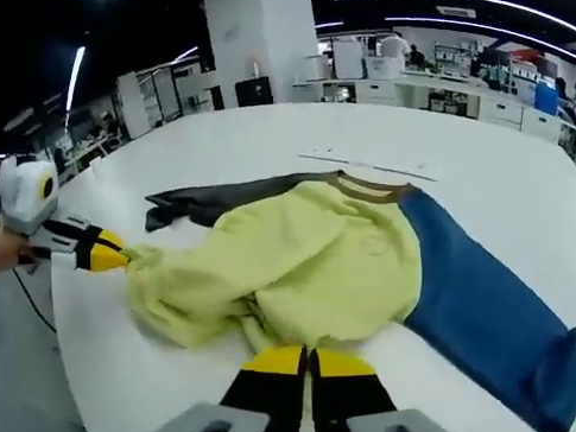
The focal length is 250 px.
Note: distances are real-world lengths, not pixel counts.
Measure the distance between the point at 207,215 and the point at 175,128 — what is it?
125.0 centimetres

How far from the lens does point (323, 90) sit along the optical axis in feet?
9.613

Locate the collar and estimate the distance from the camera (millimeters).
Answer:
(360, 184), 387 millimeters

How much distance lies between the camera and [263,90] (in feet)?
8.009

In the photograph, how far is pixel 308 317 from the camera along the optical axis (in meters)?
0.185

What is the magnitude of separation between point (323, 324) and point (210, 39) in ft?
11.514

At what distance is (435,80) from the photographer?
7.091ft

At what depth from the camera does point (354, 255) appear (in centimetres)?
25.8

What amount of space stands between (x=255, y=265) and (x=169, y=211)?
10.47 inches

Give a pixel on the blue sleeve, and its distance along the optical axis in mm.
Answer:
[494, 323], 153 mm

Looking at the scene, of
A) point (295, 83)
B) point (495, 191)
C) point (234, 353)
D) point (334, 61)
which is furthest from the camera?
point (295, 83)

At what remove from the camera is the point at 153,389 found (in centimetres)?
16.1

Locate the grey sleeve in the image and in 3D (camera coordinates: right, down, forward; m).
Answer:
(227, 196), at (-0.101, -0.033, 0.410)

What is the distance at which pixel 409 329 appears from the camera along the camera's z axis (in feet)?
0.591

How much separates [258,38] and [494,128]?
2535mm

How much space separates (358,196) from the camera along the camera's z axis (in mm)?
347

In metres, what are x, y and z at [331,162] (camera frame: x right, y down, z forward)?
(0.087, -0.108, 0.488)

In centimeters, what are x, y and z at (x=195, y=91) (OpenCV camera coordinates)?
(-236.6, -315.0, 548.2)

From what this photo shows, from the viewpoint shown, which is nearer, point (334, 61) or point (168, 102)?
point (334, 61)

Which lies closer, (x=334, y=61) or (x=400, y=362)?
(x=400, y=362)
